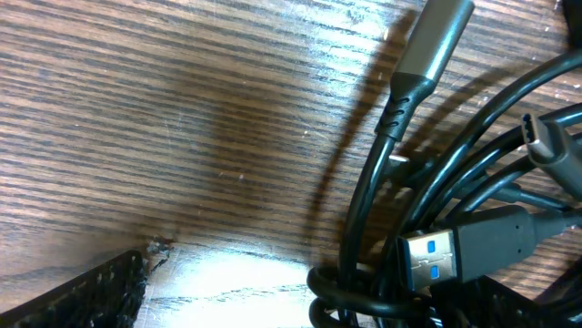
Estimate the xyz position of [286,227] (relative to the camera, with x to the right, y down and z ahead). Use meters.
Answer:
(-0.002, 0.021, 0.100)

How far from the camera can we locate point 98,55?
3.31 inches

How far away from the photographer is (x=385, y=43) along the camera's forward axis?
8.9 centimetres

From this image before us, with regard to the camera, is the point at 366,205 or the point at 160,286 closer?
the point at 366,205

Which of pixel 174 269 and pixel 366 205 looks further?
pixel 174 269

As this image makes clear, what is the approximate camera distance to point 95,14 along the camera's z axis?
0.268 feet

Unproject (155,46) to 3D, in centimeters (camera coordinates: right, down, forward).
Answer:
(-3.9, -3.4, 8.5)

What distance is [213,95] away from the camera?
8.9 centimetres

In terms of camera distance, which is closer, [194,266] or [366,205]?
[366,205]

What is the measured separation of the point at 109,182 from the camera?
0.303 feet

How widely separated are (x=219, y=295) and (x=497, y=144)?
98mm

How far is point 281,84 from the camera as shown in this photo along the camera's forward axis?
89mm

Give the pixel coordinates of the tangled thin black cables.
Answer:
(473, 239)

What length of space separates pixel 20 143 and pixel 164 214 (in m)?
0.047

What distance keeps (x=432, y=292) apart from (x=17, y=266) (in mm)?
135

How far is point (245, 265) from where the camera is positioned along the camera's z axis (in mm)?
102

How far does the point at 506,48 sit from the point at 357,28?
4.8 cm

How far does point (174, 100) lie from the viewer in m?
0.088
